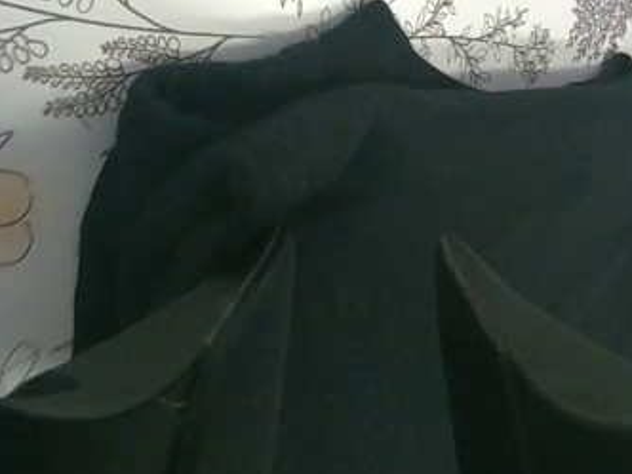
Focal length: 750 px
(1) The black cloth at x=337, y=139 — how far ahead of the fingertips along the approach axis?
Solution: 1.9cm.
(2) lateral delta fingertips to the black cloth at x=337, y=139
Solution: 0.4cm left.
